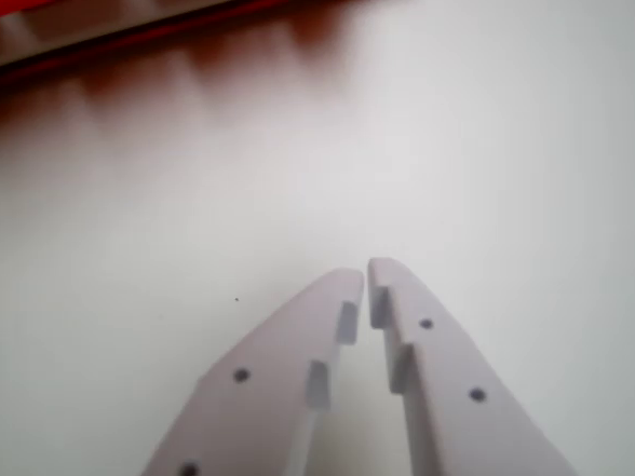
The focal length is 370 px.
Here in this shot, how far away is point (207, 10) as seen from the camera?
0.351ft

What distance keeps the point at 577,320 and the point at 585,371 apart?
0.65 inches

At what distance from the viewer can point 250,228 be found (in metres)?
0.112

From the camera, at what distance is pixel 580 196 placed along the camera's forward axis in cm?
11.7

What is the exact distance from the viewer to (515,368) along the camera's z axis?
115 mm

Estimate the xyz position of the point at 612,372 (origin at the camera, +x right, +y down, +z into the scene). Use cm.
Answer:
(9.3, 4.3, 11.6)

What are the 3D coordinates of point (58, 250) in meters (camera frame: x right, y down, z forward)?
(-0.074, 0.004, 0.110)

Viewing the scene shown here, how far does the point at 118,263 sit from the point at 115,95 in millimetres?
49

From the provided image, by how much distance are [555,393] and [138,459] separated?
12.6 cm

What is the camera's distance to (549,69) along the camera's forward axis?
0.382 feet

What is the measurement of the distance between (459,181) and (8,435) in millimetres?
152

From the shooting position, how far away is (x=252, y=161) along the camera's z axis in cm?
11.2

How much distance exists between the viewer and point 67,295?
11.0 centimetres

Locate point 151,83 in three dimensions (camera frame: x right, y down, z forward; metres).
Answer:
(-0.049, -0.046, 0.111)

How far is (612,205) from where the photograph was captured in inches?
4.61

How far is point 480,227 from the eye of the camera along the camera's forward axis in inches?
4.54

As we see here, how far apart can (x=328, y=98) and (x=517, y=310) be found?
88 mm
